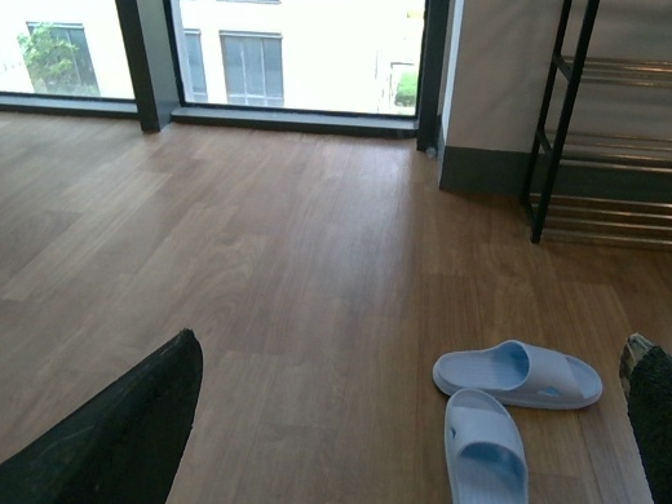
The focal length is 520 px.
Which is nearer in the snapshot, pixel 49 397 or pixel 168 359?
pixel 168 359

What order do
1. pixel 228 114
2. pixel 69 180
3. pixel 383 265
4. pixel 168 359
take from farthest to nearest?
pixel 228 114 > pixel 69 180 > pixel 383 265 > pixel 168 359

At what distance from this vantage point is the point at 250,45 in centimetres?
164.4

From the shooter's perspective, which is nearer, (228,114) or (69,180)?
(69,180)

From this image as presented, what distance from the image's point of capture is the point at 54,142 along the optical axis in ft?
4.960

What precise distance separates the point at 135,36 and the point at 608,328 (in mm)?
1422

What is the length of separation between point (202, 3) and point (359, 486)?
151.7 cm

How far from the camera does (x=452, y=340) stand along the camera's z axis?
0.803 meters

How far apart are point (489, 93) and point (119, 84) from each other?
1284 millimetres

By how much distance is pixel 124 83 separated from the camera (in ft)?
5.787

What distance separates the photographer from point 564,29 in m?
0.970

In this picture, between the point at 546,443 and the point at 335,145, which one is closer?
the point at 546,443

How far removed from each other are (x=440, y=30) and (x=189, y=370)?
1.312 m

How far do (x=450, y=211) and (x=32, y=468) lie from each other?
111.9 cm

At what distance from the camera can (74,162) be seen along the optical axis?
4.579 ft

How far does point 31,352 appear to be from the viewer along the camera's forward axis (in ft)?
2.631

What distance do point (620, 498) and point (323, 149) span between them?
109.8 cm

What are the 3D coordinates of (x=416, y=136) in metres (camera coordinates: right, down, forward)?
(0.226, -0.322, 1.423)

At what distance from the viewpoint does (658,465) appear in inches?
3.41

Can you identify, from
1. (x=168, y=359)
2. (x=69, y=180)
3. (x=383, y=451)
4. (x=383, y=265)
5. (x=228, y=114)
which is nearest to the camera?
(x=168, y=359)

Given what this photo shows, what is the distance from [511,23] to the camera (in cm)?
101.4

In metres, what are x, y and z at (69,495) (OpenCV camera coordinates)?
(-0.033, 0.030, 0.065)

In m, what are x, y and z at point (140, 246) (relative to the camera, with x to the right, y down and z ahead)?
(-0.389, -0.012, 1.044)
